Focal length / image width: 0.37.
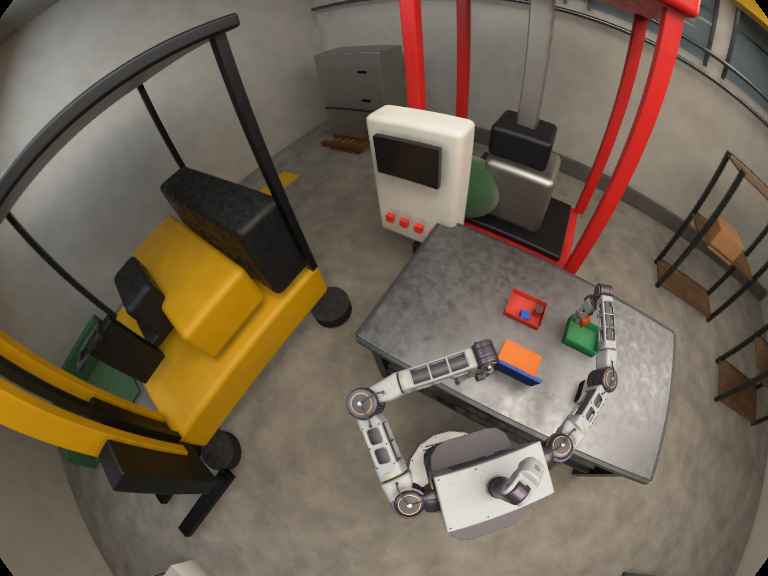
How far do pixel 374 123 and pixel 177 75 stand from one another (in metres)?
3.37

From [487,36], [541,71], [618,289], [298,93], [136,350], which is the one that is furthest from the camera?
[298,93]

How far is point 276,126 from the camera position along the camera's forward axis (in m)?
4.18

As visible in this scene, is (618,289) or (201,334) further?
(618,289)

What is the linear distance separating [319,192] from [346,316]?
1997 millimetres

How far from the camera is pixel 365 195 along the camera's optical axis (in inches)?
135.92

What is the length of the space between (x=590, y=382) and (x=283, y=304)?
6.435 ft

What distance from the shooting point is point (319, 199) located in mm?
3517

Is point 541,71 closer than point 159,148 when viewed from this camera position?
Yes

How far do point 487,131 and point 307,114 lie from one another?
331.7cm

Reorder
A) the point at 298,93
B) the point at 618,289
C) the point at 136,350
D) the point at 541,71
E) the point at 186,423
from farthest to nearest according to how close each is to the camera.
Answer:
the point at 298,93 → the point at 618,289 → the point at 186,423 → the point at 136,350 → the point at 541,71

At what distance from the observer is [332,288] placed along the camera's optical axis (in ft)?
8.37

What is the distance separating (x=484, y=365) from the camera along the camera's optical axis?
0.77 meters

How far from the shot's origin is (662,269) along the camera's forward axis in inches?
90.33

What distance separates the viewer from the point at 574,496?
1.41 metres

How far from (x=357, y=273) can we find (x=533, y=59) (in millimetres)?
2371

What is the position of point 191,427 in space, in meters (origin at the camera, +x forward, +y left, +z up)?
(1.546, 1.397, -1.012)

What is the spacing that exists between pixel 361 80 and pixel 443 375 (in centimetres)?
399.8

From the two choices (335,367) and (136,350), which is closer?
(136,350)

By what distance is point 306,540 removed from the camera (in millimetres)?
1474

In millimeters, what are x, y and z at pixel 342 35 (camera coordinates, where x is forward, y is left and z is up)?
(3550, 732, 4454)

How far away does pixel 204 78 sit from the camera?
8.661 ft

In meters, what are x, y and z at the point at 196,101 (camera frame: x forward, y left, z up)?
(2.755, 2.644, 2.630)
